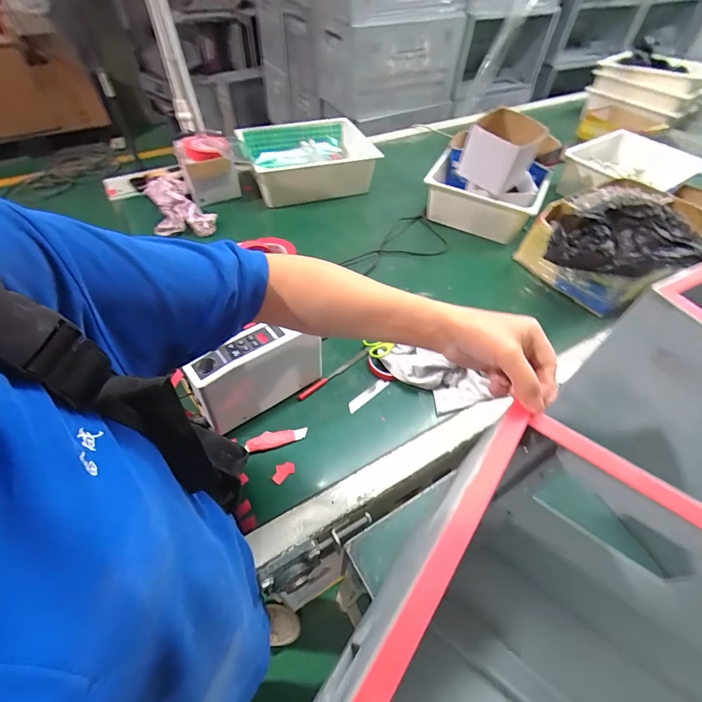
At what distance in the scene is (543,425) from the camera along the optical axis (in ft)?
0.98

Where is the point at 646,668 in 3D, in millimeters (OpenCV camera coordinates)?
(351, 377, 441)

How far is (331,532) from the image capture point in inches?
20.78

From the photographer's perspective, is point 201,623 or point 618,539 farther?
point 618,539

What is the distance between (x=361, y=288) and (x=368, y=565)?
0.40 meters

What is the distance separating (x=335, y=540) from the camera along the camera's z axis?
52.6cm

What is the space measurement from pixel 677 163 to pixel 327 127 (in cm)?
112.9

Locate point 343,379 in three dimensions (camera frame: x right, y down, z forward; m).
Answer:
(-0.014, 0.053, 0.694)

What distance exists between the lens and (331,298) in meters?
0.34

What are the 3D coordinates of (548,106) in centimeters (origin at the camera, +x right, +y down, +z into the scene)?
(90.4, -112.0, 170.1)

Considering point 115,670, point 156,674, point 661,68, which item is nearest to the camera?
point 115,670

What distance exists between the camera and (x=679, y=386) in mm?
434

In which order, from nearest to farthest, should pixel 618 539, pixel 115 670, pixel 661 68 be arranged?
pixel 115 670 → pixel 618 539 → pixel 661 68

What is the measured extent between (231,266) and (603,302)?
80.0cm

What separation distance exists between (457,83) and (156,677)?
2319 mm

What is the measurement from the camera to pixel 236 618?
14.88 inches

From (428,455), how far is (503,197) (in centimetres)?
67.3

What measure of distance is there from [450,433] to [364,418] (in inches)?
5.78

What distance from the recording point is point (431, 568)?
0.23m

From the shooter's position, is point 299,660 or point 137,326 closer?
point 137,326

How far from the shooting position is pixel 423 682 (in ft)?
1.42

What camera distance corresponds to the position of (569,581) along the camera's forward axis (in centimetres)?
43.5

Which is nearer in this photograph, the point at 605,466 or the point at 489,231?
the point at 605,466
